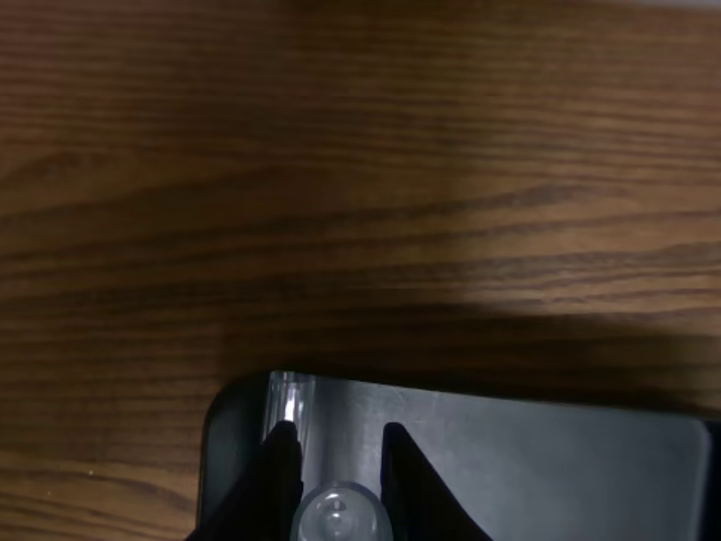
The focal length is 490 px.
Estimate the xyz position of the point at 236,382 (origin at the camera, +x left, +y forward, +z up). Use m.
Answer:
(0.049, 0.188, -0.044)

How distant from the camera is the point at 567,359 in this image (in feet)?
0.61

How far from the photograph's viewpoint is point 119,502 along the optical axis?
191mm

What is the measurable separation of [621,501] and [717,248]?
100 millimetres

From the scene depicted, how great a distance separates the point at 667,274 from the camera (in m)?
0.18

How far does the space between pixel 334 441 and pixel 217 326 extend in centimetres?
6.3

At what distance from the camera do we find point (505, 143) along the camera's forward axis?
0.18 m

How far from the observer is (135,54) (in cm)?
18.6

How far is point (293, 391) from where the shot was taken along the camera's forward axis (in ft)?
0.60

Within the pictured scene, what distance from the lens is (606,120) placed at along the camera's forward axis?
0.18 m

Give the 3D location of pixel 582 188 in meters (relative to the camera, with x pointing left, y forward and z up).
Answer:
(-0.083, 0.185, 0.031)

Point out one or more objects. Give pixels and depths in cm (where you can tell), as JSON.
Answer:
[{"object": "clear test tube", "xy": [337, 516]}, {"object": "tray", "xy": [544, 474], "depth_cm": 18.4}]

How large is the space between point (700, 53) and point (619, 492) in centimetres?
16.5

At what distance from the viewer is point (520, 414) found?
18.3 centimetres

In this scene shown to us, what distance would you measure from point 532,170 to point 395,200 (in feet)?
0.17
